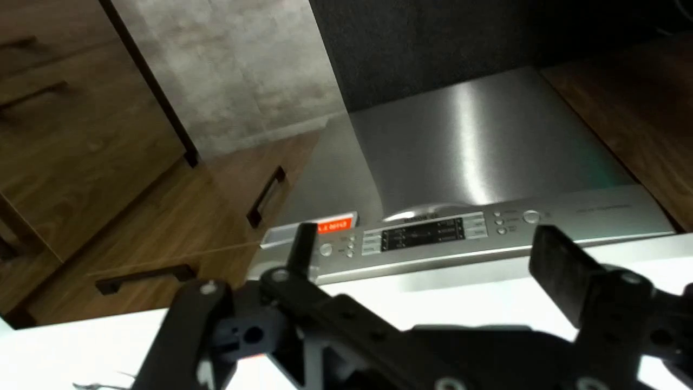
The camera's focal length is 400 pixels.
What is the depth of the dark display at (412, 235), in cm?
57.3
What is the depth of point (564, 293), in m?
0.137
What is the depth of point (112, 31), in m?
1.219
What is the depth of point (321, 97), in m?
1.322
